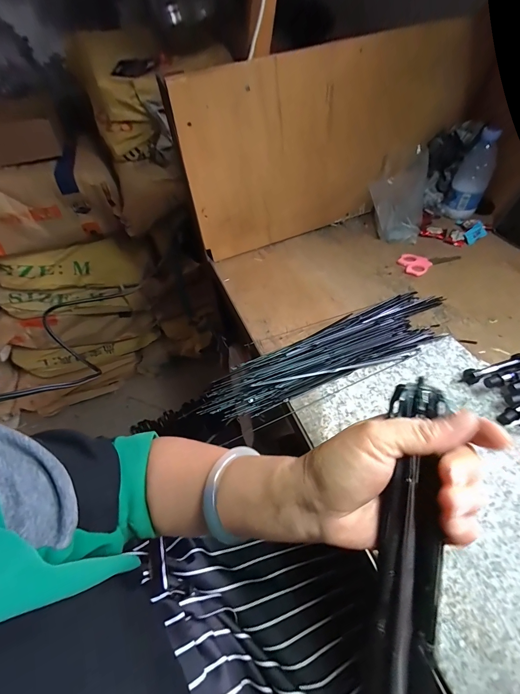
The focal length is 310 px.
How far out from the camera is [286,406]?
39.7cm

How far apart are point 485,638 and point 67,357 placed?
4.627 feet

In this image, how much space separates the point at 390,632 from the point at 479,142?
0.750 m

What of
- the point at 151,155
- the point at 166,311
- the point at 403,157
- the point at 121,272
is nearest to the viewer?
the point at 403,157

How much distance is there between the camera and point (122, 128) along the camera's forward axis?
826 millimetres

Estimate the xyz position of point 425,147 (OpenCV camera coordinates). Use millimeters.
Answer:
(328, -396, 616)

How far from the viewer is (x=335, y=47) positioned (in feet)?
1.443

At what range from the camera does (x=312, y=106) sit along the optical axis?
1.674ft

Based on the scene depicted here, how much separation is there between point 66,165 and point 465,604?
1.117 metres

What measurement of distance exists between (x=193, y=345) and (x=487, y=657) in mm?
1217

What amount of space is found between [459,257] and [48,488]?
70.0 centimetres

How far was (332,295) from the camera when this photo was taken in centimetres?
55.6

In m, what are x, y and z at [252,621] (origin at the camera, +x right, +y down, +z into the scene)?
(-0.009, 0.337, 0.381)

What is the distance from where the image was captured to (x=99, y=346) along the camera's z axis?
128.9cm

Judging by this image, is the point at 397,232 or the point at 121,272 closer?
the point at 397,232

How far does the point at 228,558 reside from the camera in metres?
0.427

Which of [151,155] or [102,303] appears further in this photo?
[102,303]

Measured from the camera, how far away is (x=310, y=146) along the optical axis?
573 mm

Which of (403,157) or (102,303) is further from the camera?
(102,303)

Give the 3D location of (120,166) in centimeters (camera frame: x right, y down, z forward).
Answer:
(-39.6, -51.0, 87.9)

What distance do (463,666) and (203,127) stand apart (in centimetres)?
65.2

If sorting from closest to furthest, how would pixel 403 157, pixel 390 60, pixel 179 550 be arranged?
1. pixel 179 550
2. pixel 390 60
3. pixel 403 157

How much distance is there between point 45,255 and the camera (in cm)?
92.9
